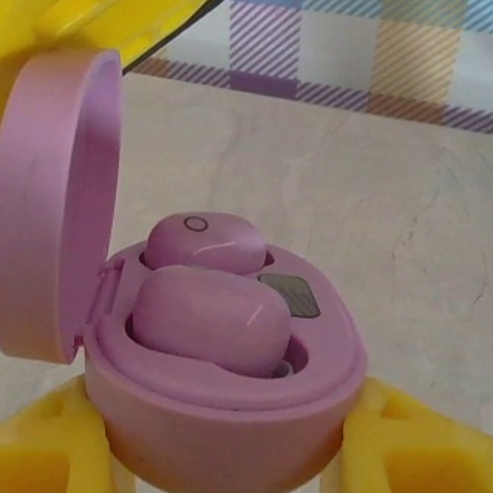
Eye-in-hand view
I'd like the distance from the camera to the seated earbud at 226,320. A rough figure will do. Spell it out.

Seven centimetres.

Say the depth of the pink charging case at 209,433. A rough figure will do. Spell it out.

Seven centimetres.

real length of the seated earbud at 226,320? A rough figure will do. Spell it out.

Two centimetres.

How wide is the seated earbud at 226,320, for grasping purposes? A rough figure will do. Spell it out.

One centimetre.

